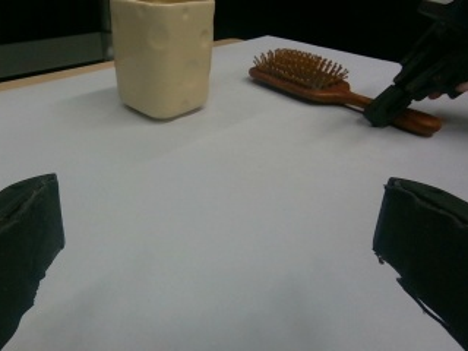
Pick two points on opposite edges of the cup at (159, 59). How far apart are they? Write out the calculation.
Actual size: about 9.8 cm
Edge pixels: (114, 59), (209, 59)
Apparent size = 209 - 114 = 95 px
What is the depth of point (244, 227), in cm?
21.0
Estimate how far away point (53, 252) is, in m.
0.087
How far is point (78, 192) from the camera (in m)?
0.235
